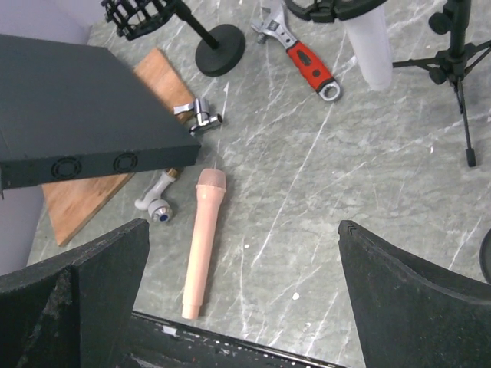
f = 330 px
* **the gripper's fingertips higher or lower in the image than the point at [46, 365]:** Higher
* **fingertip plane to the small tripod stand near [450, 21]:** 23.3 centimeters
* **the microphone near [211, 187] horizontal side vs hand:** Left
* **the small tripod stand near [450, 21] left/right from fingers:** Right 18.8 centimeters
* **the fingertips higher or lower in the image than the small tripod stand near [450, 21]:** Lower
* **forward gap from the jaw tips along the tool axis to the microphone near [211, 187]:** 24.8 centimeters
